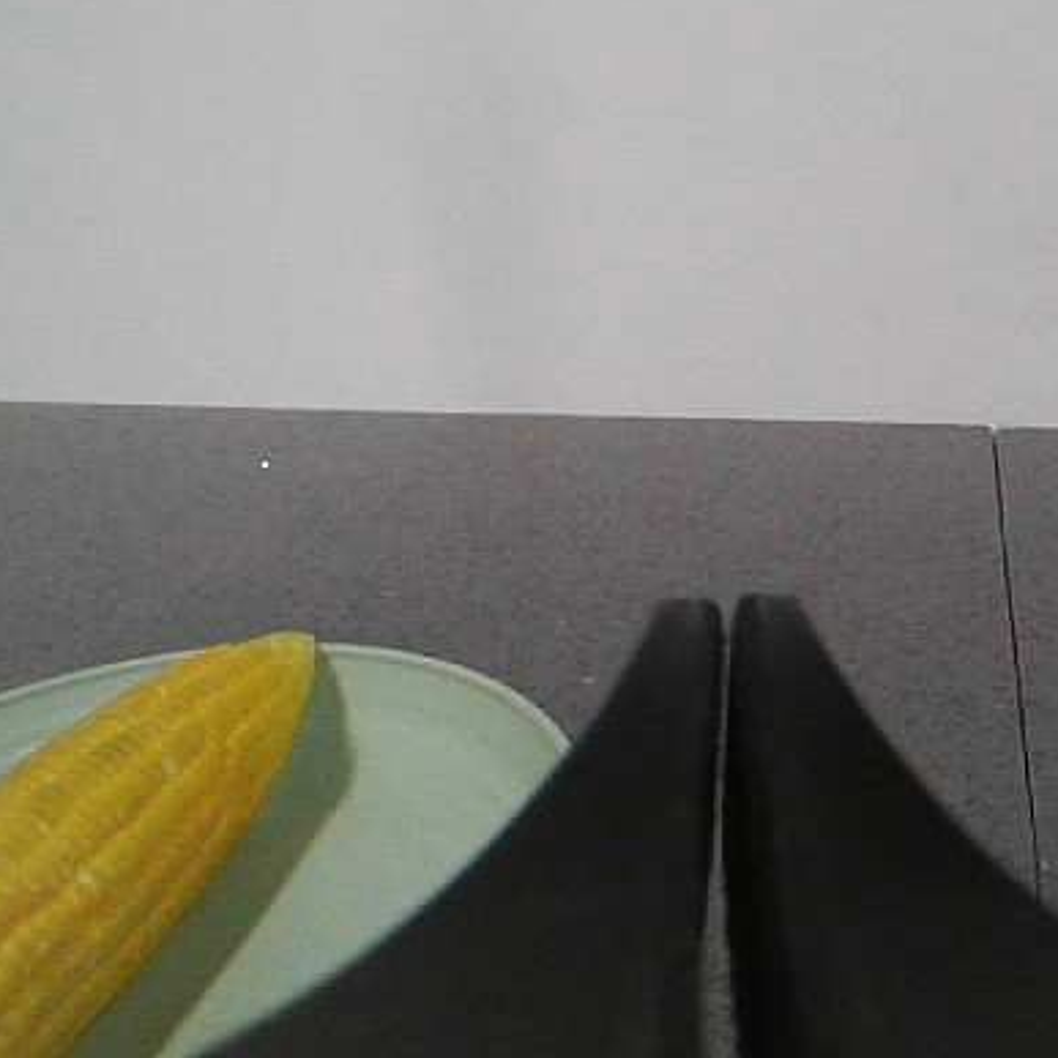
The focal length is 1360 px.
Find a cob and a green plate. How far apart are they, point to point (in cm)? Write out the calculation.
Cob: at (9, 922), depth ≈ 24.7 cm
Green plate: at (416, 758), depth ≈ 36.2 cm
Offset across the image ≈ 4.7 cm
Depth offset = 36.2 − 24.7 = 11.5 cm
Total distance = √(offset across the image² + depth offset²) = √(4.7² + 11.5²) = 12.4 cm
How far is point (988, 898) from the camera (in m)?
0.074
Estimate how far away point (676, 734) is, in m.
0.092
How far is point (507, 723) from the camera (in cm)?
35.7
